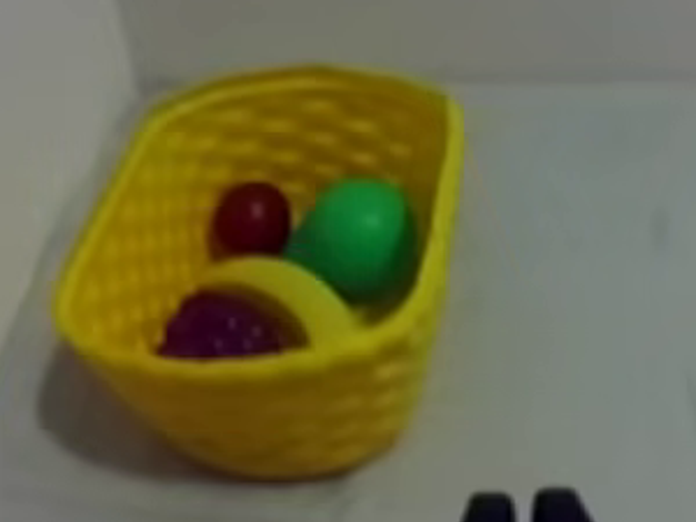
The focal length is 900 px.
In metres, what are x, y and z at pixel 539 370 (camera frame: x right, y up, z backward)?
(0.099, -0.057, -0.458)

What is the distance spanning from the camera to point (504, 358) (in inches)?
18.37

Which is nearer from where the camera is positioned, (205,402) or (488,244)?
(205,402)

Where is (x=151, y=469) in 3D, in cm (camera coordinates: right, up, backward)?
(-10.3, -10.5, -44.6)

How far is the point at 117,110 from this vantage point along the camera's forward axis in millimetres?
678

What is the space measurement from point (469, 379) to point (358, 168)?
15.1 cm

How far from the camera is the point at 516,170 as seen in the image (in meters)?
0.58

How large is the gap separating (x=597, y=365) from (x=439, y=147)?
0.14 m

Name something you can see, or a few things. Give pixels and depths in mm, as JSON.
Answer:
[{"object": "pear", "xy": [356, 235], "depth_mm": 472}, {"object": "banana", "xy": [291, 281], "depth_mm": 474}]

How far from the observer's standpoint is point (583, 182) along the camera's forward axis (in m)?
0.56

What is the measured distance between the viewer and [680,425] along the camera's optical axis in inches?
16.37

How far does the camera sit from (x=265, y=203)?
521mm

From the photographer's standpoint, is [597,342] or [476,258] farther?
[476,258]

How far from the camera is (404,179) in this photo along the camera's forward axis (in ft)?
1.70

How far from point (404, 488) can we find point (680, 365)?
15.8 centimetres

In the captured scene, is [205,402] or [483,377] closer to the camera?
[205,402]

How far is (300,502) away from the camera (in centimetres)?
41.9

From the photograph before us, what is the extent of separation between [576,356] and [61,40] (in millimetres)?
405
